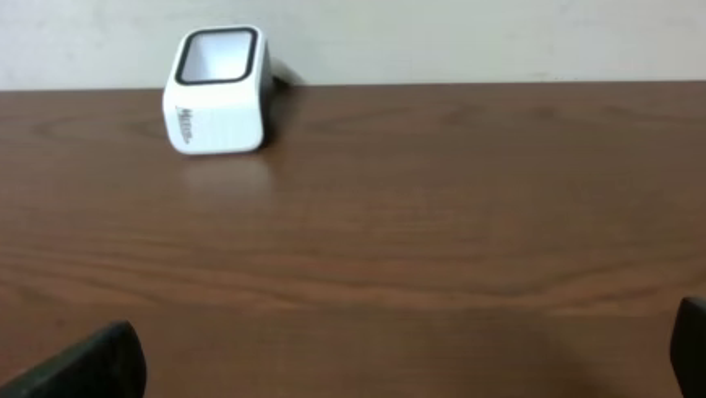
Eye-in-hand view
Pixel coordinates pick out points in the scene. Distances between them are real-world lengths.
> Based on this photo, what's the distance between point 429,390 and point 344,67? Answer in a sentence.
In the real scene, point 429,390 and point 344,67 are separated by 413 mm, point to point.
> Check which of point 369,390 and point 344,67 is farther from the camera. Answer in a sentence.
Between point 369,390 and point 344,67, the more distant from the lens is point 344,67.
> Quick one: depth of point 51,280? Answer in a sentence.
The distance from the camera to point 51,280 comes out to 378 mm.
